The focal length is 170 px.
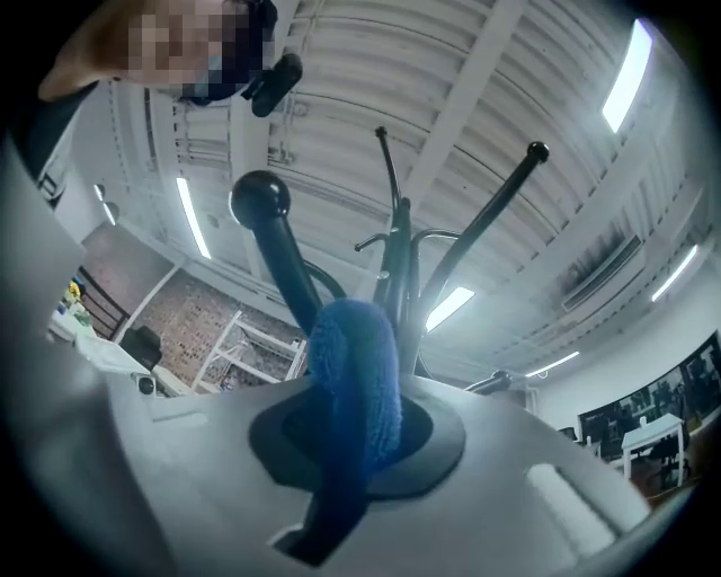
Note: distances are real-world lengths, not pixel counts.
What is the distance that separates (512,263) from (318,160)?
2421 millimetres

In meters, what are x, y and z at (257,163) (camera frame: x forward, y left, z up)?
(1.362, 1.101, 1.257)

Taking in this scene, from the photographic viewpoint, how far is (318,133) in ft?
4.028

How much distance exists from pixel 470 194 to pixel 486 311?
1.813 meters

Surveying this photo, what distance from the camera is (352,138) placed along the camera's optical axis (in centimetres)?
122.3

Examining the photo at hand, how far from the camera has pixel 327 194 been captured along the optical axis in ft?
5.458

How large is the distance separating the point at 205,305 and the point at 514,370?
6626 millimetres

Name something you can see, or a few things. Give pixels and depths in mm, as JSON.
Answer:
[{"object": "pole", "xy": [400, 260], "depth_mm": 181}, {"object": "cloth", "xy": [355, 373], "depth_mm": 62}]

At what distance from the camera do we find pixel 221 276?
2.722 meters

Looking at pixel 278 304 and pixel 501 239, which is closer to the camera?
pixel 501 239

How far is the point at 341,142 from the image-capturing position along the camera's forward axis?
1266mm

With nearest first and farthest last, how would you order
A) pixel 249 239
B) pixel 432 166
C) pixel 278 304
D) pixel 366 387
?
pixel 366 387
pixel 432 166
pixel 249 239
pixel 278 304

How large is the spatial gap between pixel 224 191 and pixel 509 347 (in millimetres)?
5709

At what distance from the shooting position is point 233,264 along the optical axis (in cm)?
279.2

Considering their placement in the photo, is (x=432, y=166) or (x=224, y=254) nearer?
(x=432, y=166)

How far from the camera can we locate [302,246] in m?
2.261

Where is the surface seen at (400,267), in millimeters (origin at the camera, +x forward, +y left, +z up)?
(174, -38, 19)

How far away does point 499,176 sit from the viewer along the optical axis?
111.4cm
